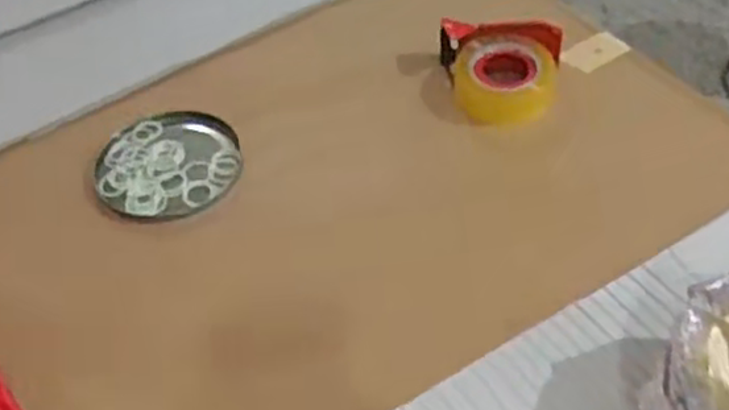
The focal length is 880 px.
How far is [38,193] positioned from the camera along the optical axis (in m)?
0.983

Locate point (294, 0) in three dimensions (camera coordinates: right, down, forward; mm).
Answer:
(-113, -331, 1415)

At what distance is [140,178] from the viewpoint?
0.995 m

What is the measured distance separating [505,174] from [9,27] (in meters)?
0.769

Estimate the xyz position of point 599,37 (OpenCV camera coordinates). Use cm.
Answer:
(30.4, -21.7, 114.0)

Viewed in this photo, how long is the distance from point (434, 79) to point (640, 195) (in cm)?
32.7

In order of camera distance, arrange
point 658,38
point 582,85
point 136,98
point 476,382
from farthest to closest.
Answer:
point 658,38 > point 136,98 > point 582,85 > point 476,382

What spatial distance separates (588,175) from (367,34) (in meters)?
0.457

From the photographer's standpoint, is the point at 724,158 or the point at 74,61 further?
the point at 74,61

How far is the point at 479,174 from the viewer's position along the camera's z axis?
0.918 m

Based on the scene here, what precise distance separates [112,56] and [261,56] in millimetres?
275

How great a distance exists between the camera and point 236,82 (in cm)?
114.4

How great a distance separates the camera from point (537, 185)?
2.918ft

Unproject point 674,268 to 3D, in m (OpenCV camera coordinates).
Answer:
(0.304, 0.062, 0.866)

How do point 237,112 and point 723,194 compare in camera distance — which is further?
point 237,112

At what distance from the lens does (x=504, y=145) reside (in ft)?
3.079

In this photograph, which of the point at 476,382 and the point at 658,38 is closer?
the point at 476,382

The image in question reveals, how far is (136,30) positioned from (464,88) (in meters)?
0.571

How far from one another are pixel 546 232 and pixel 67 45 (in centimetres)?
80.3

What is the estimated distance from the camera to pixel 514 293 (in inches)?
33.34

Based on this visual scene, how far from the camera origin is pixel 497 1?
1230 millimetres

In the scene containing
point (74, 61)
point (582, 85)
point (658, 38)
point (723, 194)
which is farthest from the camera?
point (658, 38)

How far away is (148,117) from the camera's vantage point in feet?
3.496
